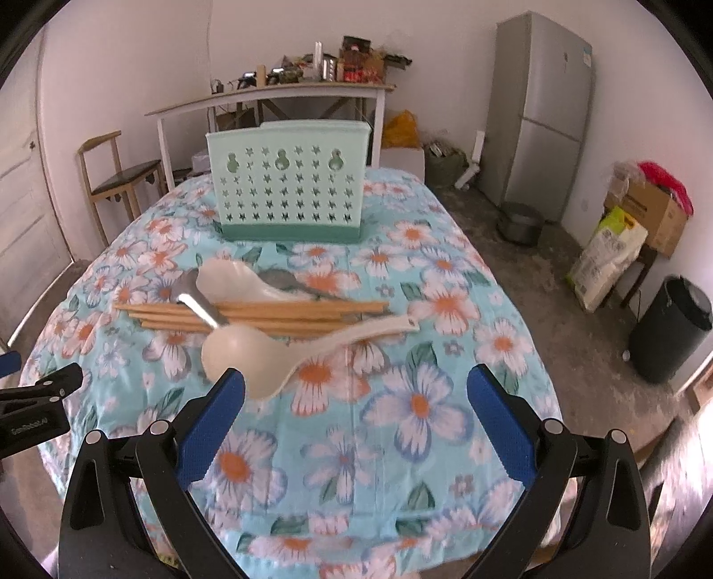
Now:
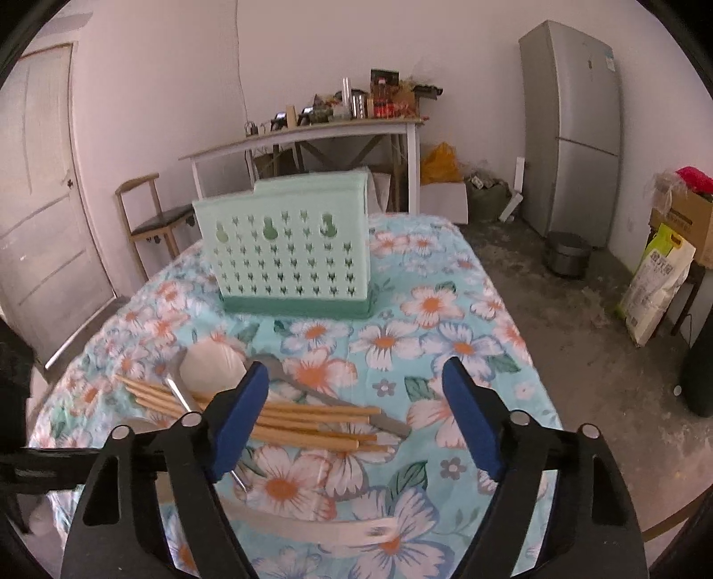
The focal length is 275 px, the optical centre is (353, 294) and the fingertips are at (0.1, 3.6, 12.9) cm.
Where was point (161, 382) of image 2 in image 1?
[170, 302]
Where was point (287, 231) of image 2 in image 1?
[297, 162]
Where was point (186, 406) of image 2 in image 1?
[205, 316]
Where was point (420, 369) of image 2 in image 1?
[412, 278]
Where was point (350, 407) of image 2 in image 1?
[362, 302]
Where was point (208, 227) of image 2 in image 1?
[219, 157]
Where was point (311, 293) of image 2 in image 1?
[311, 219]
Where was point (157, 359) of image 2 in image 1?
[159, 285]
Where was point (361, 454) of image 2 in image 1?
[378, 340]
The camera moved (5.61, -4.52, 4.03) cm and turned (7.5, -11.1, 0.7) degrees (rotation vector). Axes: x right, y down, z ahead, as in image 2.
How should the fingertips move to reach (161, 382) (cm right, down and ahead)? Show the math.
Match in image 1: (170, 302)
Lens distortion: too large to triangulate
Depth by eye ≈ 21.6 cm
Right of the camera ≈ -19.2 cm
Down from the camera ≈ 8.8 cm
From the fingertips = (right, down, depth) - fingertips = (-19.2, 8.8, 21.6) - (0.1, 3.6, 12.9) = (-19.3, 5.2, 8.7) cm
If I closed now, would that point be between the fingertips? no
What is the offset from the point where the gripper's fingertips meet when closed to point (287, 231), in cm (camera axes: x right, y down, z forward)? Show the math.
Match in image 1: (297, 162)
Lens distortion: large, but it has little effect on this depth
Corrected for the turn = (297, 162) rotated by (-7.5, 11.1, -0.7) degrees = (351, 206)
Parallax in x = 351 - 287 = 64 px
Pixels from centre = 351 - 353 = -2 px
Depth = (focal length × move right - pixels from centre × move ahead) / parallax = (275 × 5.61 - (-2) × 4.03) / 64 = (1542.75 - (-8.06)) / 64 = 1550.81 / 64 = 24.2 cm
Right of the camera ≈ -6.0 cm
Down from the camera ≈ -5.8 cm
From the fingertips = (right, down, depth) - fingertips = (-6.0, -5.8, 24.2) - (0.1, 3.6, 12.9) = (-6.1, -9.4, 11.3) cm
If I closed now, would that point be between the fingertips? no
